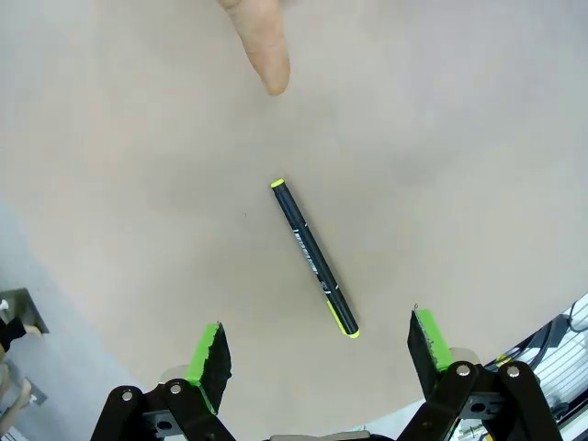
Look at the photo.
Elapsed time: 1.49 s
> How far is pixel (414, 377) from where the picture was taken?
about 10.6 inches
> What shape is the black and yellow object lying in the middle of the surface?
It is long, thin and roughly cylindrical.
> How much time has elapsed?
1.49 seconds have elapsed.
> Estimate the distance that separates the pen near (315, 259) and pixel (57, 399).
about 97.9 inches
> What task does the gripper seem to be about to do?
Picking up a marker pen
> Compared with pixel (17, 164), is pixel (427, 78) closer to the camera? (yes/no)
yes
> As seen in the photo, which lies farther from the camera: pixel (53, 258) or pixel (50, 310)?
pixel (50, 310)
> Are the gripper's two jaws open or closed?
Open
